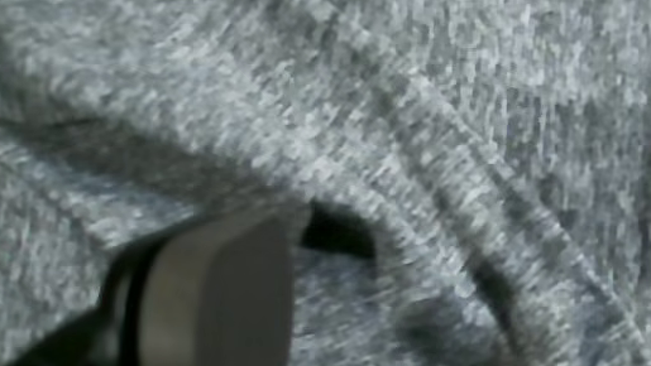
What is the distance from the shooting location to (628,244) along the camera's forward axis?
0.154 metres

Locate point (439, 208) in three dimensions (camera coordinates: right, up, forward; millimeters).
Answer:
(26, -6, 158)

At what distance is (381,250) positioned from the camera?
15.9 centimetres

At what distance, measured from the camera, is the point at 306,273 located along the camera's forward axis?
0.559 feet

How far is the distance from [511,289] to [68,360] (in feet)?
0.328

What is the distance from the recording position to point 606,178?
0.156 m

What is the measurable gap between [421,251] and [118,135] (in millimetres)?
70

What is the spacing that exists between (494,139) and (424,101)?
0.72 inches

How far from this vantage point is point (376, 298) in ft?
0.539

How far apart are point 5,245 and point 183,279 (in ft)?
0.373

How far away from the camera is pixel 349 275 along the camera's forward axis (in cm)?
16.7

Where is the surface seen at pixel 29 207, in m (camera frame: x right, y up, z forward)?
(-0.066, -0.007, 0.181)

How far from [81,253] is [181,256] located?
0.102 m

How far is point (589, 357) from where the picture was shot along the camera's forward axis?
0.149 metres

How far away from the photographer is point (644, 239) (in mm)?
153

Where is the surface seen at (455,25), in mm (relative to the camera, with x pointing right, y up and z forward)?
(31, 36, 165)

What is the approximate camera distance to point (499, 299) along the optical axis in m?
0.154

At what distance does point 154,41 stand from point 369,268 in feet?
0.225
